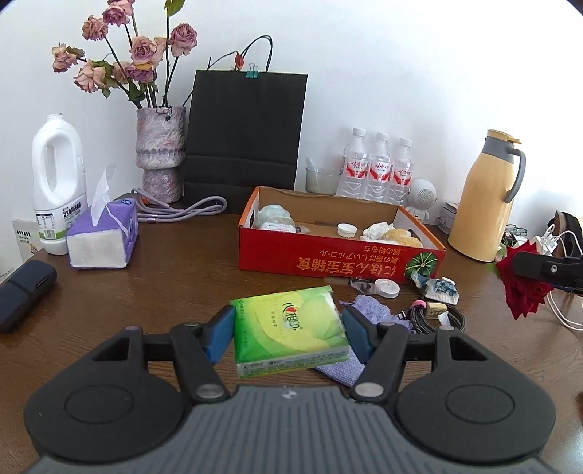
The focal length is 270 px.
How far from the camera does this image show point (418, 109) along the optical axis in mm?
605

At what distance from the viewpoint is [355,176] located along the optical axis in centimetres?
63.6

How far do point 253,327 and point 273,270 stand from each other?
27.6cm

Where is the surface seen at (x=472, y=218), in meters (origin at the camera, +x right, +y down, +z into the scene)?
(0.426, -0.061, 0.535)

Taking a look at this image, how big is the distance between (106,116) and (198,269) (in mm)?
597

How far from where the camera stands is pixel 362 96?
60.0cm

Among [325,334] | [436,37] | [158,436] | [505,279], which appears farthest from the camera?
[436,37]

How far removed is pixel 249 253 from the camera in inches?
15.33

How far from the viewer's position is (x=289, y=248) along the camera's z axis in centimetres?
38.5

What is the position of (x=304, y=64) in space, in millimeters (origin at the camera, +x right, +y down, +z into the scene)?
(33, -443, 566)

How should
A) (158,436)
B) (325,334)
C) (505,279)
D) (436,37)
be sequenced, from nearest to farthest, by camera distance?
(158,436) → (325,334) → (505,279) → (436,37)

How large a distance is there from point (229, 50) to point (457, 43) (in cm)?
63.2

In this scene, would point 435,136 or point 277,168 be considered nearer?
point 277,168

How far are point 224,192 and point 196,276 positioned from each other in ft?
0.905

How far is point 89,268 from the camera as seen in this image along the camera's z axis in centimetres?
33.6

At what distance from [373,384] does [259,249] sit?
1.091 ft

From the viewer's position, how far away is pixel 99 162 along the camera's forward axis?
646mm

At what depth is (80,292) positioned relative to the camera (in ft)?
0.953

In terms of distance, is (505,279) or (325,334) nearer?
(325,334)

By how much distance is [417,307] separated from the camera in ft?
1.095

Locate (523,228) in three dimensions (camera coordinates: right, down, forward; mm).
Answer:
(881, -62, 745)

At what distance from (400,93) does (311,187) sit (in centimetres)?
35.6
